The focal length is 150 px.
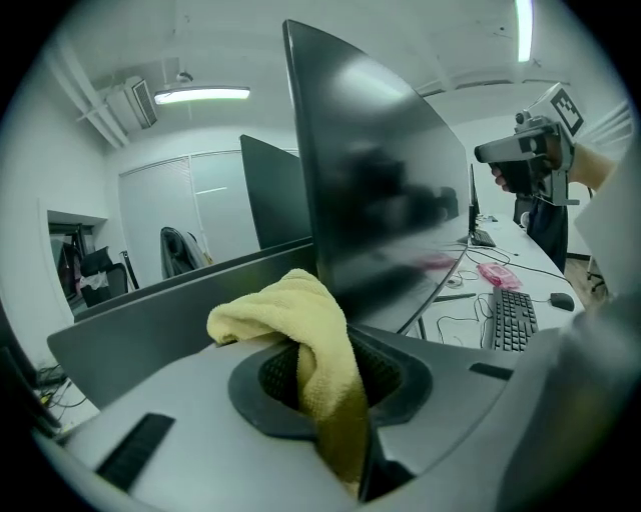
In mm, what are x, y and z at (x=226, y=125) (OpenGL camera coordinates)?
(-1535, 2054, -1749)

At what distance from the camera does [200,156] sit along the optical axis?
1653mm

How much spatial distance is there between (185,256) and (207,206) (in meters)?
1.64

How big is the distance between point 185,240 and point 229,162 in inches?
76.18

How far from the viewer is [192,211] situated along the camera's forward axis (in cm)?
172.9

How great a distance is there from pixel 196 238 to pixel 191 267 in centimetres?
158.1

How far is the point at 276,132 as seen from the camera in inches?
88.68

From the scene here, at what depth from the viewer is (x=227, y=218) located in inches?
80.44

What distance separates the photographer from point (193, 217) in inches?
68.94

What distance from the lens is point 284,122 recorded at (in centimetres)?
228.7

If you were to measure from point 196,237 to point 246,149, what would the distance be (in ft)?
7.56

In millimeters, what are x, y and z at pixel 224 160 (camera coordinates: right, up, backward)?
(-1500, 1424, -1874)

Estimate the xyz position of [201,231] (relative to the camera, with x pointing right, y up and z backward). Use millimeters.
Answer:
(-1750, 307, -1844)

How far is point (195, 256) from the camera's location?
0.73m

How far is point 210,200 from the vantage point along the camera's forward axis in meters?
1.86

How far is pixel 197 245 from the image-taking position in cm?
79.0
